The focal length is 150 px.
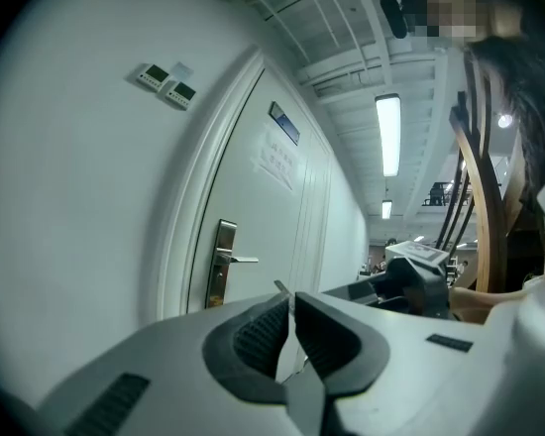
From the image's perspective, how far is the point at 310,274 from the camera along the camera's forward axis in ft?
3.430

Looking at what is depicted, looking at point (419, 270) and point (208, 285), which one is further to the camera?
point (208, 285)

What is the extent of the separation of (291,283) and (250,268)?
1.213 feet

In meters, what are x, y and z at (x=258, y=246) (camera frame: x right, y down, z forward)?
(-0.065, 0.125, 0.657)

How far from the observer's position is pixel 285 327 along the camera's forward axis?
96 mm

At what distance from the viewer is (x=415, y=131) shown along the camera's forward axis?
3.663 ft

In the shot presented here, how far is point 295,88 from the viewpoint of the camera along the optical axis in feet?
2.928

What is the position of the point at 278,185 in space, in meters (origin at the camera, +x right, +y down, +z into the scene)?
(0.032, -0.167, 0.763)

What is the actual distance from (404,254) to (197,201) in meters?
0.506

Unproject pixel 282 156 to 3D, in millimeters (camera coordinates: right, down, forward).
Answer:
(52, -339, 783)

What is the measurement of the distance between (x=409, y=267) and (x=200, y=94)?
694 millimetres

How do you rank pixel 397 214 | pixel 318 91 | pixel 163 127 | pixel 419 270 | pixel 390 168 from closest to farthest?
pixel 419 270
pixel 163 127
pixel 318 91
pixel 390 168
pixel 397 214

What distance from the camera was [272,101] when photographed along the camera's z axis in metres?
0.701

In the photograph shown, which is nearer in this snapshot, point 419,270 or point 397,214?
point 419,270

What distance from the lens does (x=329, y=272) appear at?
1.394 meters

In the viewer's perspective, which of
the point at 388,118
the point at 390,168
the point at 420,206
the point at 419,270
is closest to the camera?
the point at 419,270

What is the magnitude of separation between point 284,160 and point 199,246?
0.609 metres

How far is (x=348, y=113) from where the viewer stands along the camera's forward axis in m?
1.297

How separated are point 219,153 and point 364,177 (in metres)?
2.630

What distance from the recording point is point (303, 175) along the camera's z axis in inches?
37.52

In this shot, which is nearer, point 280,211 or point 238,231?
point 238,231

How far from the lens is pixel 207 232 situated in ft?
1.583

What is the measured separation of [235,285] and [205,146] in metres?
0.515
